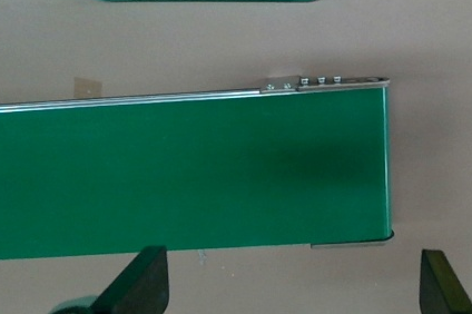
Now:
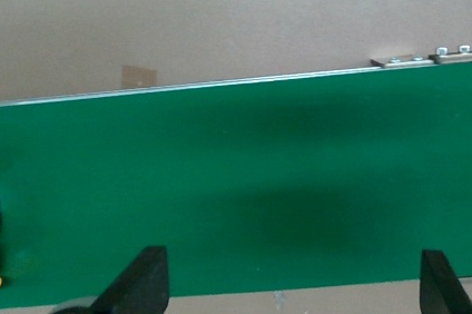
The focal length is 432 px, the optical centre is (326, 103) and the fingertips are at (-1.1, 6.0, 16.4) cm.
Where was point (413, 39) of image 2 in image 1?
[299, 62]
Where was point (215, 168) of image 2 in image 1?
[143, 163]
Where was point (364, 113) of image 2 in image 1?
[247, 125]
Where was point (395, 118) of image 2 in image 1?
[270, 130]
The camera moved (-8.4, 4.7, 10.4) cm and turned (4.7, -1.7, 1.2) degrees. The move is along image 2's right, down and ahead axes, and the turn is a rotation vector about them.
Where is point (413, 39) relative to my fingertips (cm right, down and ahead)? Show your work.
In image 1: (299, 62)
Lens distortion: small
With the camera's turn undone = (299, 62) rotated by (-4.7, 1.7, -1.2) degrees = (311, 98)
Parallax in x = 311 - 413 = -102 px
Pixels from centre = 311 - 326 = -15 px
Depth = (focal length * move right - pixels from centre * move ahead) / parallax = (432 * (-8.4) - (-15) * 10.4) / (-102) = (-3628.8 - (-156)) / (-102) = -3472.8 / (-102) = 34.0 cm
Right of the camera = (x - centre x) * depth / focal length = (413 - 326) * 34.0 / 432 = 6.8 cm
Down from the camera = (y - centre y) * depth / focal length = (39 - 103) * 34.0 / 432 = -5.0 cm
Offset = (right, down, depth) - fingertips = (6.8, -5.0, 34.0) - (-1.1, 6.0, 16.4) = (7.9, -11.0, 17.6) cm
Is that point where the fingertips would close? no
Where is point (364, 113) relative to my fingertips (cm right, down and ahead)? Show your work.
In image 1: (247, 125)
Lens distortion: small
With the camera's turn undone = (247, 125) rotated by (-4.7, 1.7, -1.2) degrees = (260, 162)
Parallax in x = 260 - 364 = -104 px
Pixels from centre = 260 - 326 = -66 px
Depth = (focal length * move right - pixels from centre * move ahead) / parallax = (432 * (-8.4) - (-66) * 10.4) / (-104) = (-3628.8 - (-686.4)) / (-104) = -2942.4 / (-104) = 28.3 cm
Right of the camera = (x - centre x) * depth / focal length = (364 - 326) * 28.3 / 432 = 2.5 cm
Down from the camera = (y - centre y) * depth / focal length = (113 - 103) * 28.3 / 432 = 0.7 cm
Offset = (right, down, depth) - fingertips = (2.5, 0.7, 28.3) - (-1.1, 6.0, 16.4) = (3.6, -5.3, 11.9) cm
Is that point where the fingertips would close? no
